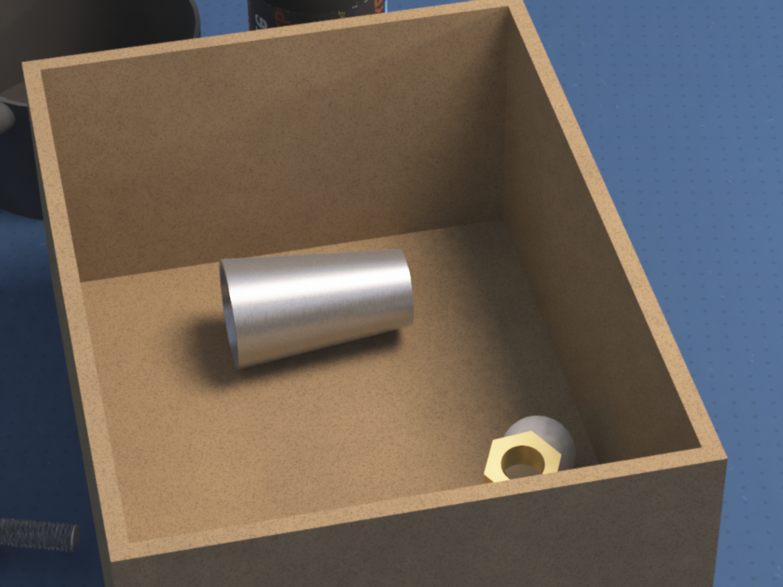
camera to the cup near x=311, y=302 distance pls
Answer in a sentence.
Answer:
The cup near x=311, y=302 lies at roughly 1.45 metres from the camera.
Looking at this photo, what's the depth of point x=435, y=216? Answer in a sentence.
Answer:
The distance from the camera to point x=435, y=216 is 1.57 metres.
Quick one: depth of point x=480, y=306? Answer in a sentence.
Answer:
In this image, the depth of point x=480, y=306 is roughly 1.52 metres.
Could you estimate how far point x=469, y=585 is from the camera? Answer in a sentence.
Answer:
In camera coordinates, point x=469, y=585 has a depth of 1.21 metres.
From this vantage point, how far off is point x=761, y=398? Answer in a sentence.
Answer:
Relative to the camera, point x=761, y=398 sits at a depth of 1.46 metres.
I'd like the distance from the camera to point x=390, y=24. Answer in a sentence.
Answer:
From the lens, point x=390, y=24 is about 1.46 metres away.
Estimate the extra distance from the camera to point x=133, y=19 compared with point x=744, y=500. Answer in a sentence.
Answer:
From the camera, point x=133, y=19 is more distant than point x=744, y=500 by 0.27 metres.
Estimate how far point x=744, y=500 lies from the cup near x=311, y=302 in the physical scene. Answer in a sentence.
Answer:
The distance separating the cup near x=311, y=302 and point x=744, y=500 is roughly 0.28 metres.
